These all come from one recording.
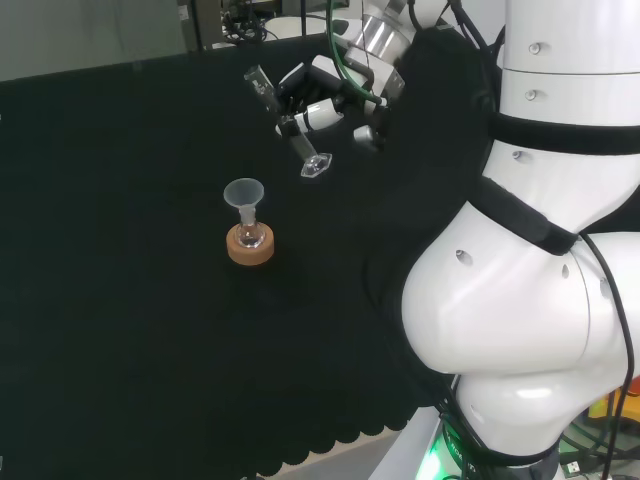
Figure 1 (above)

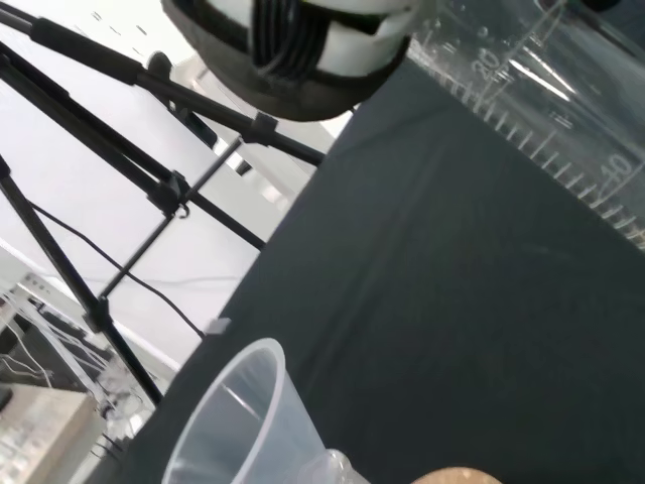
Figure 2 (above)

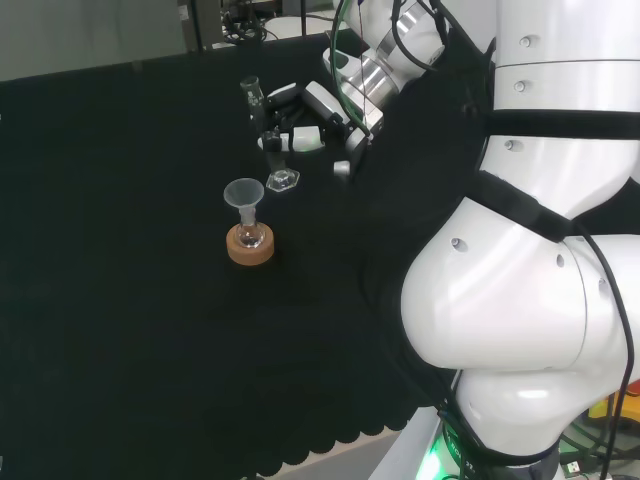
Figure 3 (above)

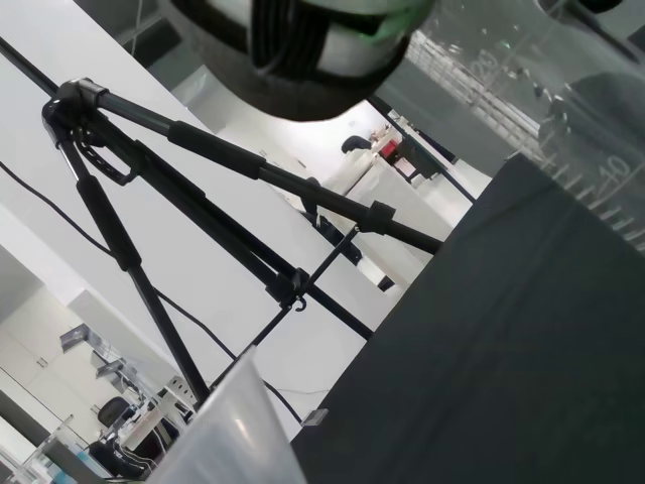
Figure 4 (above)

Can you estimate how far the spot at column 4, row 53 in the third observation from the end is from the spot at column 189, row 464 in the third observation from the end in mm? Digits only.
750
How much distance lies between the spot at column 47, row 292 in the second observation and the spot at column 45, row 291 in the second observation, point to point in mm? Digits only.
9
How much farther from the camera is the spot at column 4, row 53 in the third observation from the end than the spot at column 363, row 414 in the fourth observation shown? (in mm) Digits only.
293
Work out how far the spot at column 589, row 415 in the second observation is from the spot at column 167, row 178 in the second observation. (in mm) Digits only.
855
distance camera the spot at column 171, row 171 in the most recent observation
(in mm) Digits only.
889
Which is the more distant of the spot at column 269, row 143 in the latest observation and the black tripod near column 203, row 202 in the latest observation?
spot at column 269, row 143 in the latest observation
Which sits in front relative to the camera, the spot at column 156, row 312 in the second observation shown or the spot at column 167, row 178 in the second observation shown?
spot at column 167, row 178 in the second observation shown
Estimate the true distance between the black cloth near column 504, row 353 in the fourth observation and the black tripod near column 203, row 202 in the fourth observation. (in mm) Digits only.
631
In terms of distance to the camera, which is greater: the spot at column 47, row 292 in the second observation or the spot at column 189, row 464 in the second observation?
spot at column 47, row 292 in the second observation
